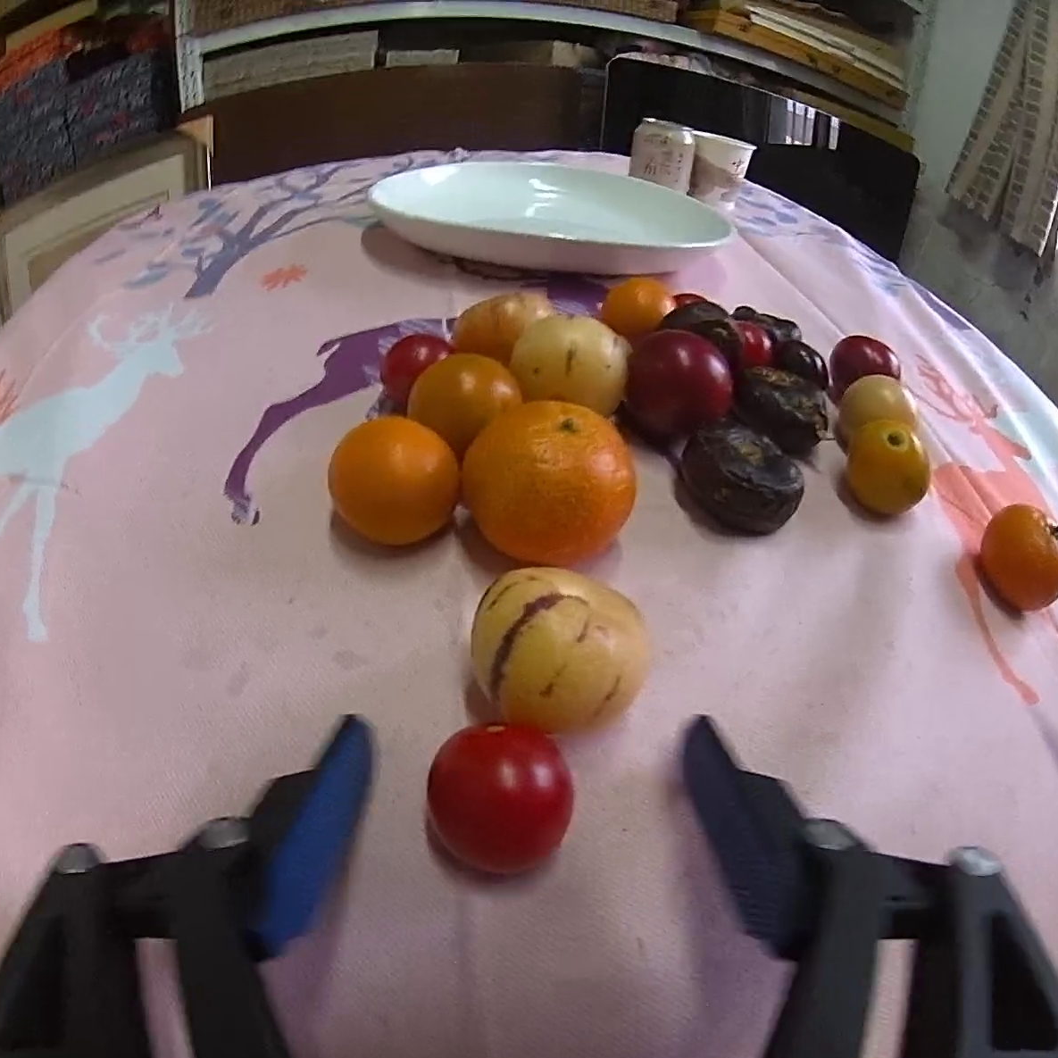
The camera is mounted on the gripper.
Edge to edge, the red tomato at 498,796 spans 2.8 cm.
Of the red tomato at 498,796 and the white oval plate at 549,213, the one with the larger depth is the white oval plate.
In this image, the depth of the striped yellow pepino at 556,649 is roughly 10.3 cm.
